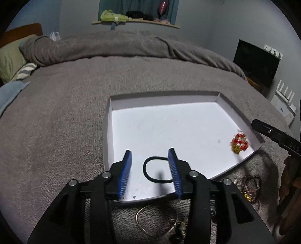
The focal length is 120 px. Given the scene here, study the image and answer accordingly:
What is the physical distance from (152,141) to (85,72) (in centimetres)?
39.1

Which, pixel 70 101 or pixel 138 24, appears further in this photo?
pixel 138 24

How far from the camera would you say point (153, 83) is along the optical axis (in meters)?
0.344

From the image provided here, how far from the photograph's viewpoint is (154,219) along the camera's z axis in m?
0.100

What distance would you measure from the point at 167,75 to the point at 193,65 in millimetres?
282

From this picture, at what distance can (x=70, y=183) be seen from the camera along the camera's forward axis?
0.062m

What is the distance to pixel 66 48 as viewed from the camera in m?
0.469

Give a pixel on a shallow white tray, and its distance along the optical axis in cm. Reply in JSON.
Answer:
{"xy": [107, 131], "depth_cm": 16.6}

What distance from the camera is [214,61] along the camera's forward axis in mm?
648

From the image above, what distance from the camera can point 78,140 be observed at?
0.171 metres

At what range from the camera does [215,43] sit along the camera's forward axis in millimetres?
1562

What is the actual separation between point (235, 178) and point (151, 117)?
0.638 feet

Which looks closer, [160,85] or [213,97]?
[213,97]

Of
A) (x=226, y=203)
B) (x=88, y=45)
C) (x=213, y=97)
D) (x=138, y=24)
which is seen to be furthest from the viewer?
(x=138, y=24)

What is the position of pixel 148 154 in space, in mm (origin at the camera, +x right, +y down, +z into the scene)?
(-3, 45, 170)

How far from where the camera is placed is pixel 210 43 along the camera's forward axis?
1.720 metres

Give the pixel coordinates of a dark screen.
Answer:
(258, 65)

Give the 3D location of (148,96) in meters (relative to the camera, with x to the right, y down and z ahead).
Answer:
(-0.005, -0.057, 0.238)

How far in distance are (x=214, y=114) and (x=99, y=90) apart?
30.4cm
